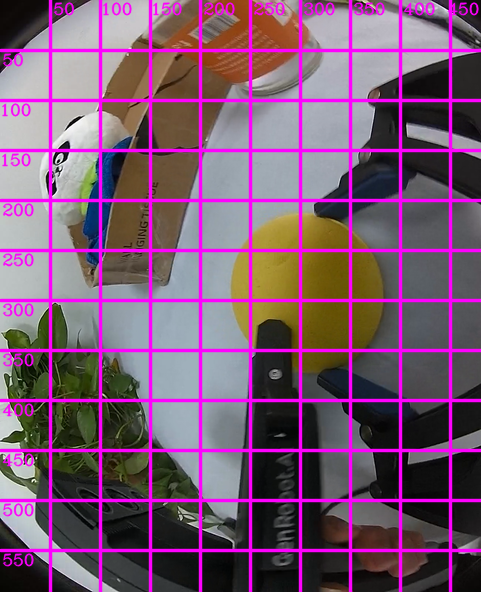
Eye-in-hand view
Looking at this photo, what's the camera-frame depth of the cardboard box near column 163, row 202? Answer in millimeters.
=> 179 mm.
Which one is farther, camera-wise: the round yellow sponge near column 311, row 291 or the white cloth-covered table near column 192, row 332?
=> The white cloth-covered table.
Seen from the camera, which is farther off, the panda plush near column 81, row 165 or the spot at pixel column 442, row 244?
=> The panda plush near column 81, row 165.
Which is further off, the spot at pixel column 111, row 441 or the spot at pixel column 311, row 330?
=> The spot at pixel column 111, row 441.
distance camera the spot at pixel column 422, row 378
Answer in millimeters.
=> 98 mm.
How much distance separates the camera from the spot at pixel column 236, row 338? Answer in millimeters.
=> 182 mm.
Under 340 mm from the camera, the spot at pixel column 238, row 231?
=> Yes.
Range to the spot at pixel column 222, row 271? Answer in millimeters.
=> 182 mm.
